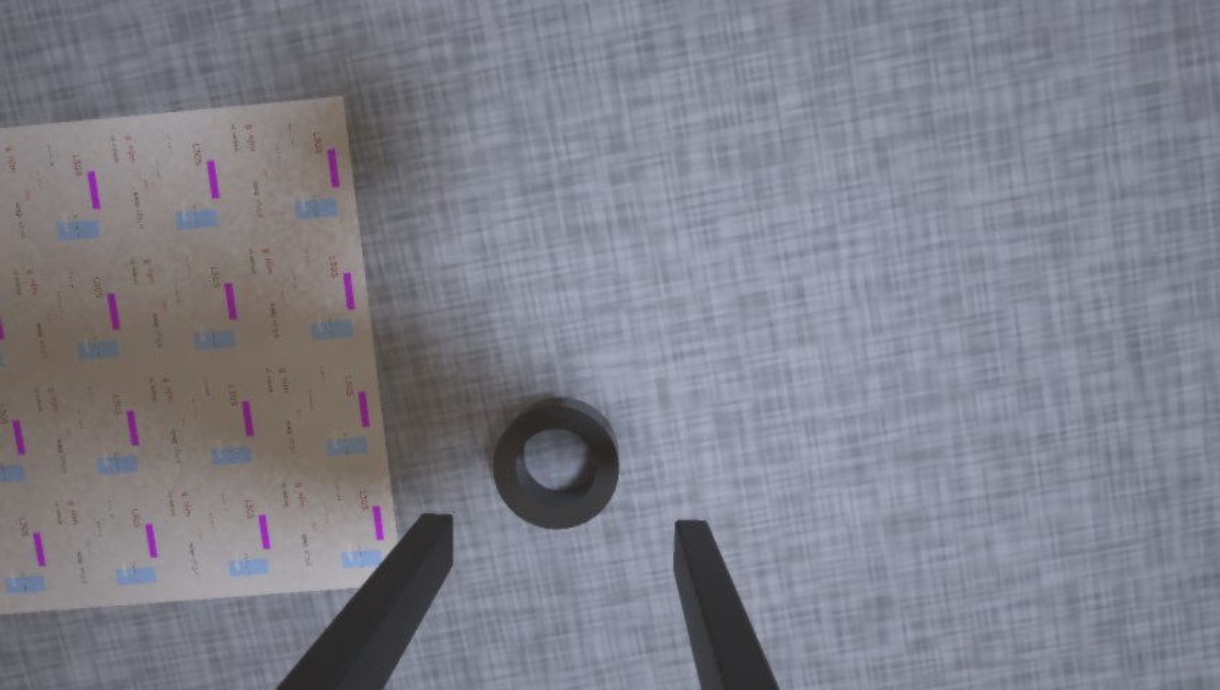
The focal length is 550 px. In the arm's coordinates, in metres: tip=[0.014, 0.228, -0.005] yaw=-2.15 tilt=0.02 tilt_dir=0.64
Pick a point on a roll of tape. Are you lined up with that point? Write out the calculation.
Roll of tape: pixel (543, 498)
Spot straight below the gripper: (583, 451)
Error right in the picture ~ -0.016 m
Error up in the picture ~ -0.016 m
Picture right, in the arm's axes = (cos(yaw), sin(yaw)) = (cos(-2.15), sin(-2.15)) = (-0.547, -0.837)
Picture up, in the arm's axes = (-sin(yaw), cos(yaw)) = (0.837, -0.547)
Move = error right * picture right + error up * picture up = -0.016 * (-0.547, -0.837) + (-0.016) * (0.837, -0.547) = (-0.005, 0.022) m
Goal = tip + move = (0.014, 0.228) + (-0.005, 0.022) = (0.009, 0.250) m
Distance to move = sqrt((-0.005)**2 + 0.022**2) = 0.023 m
Lined up (within 0.02 m)? 0.023 >= 0.02, so no
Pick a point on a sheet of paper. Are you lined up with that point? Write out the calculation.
Sheet of paper: pixel (186, 361)
Spot straight below the gripper: (583, 451)
Error right in the picture ~ -0.172 m
Error up in the picture ~ 0.035 m
Picture right, in the arm's axes = (cos(yaw), sin(yaw)) = (cos(-2.15), sin(-2.15)) = (-0.547, -0.837)
Picture up, in the arm's axes = (-sin(yaw), cos(yaw)) = (0.837, -0.547)
Move = error right * picture right + error up * picture up = -0.172 * (-0.547, -0.837) + 0.035 * (0.837, -0.547) = (0.123, 0.125) m
Goal = tip + move = (0.014, 0.228) + (0.123, 0.125) = (0.137, 0.353) m
Distance to move = sqrt(0.123**2 + 0.125**2) = 0.175 m
Lined up (within 0.02 m)? 0.175 >= 0.02, so no
